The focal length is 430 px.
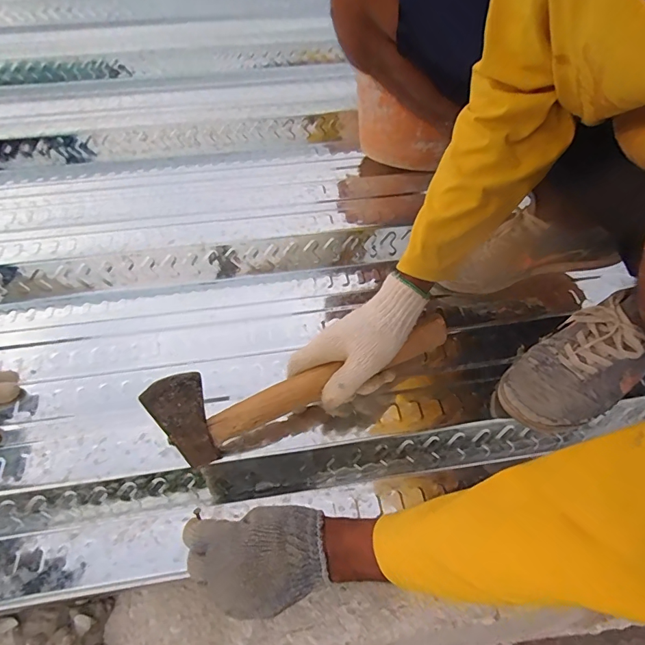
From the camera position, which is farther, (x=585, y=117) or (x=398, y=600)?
(x=398, y=600)

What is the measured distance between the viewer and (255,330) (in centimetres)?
66.9

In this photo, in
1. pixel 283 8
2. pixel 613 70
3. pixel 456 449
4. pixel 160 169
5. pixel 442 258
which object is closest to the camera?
pixel 613 70

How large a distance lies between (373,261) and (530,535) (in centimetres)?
52.0

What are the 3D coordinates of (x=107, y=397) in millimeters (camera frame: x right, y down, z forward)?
(-273, 95, 552)

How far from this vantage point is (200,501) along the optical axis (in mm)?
511

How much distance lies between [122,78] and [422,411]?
111.0cm

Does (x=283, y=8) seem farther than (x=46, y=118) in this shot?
Yes

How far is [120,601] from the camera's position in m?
0.479

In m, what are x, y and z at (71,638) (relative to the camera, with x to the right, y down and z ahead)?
(-0.261, 0.328, 0.451)

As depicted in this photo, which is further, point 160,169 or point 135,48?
point 135,48

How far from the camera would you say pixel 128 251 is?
0.692 m

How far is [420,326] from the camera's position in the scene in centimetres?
53.3

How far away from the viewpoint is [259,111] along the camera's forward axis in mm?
919

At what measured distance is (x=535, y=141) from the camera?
43.5 centimetres

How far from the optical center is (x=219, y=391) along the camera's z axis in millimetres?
555

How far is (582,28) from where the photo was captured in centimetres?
30.1

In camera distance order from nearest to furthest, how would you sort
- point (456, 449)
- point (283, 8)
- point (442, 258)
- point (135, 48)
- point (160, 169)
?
point (442, 258) → point (456, 449) → point (160, 169) → point (135, 48) → point (283, 8)

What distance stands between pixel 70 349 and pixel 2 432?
157 mm

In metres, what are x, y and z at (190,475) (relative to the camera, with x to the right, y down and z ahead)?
(-0.155, 0.179, 0.509)

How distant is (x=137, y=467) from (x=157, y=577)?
0.393 feet

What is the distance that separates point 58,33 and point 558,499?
1538 millimetres

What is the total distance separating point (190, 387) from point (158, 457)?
0.127 m
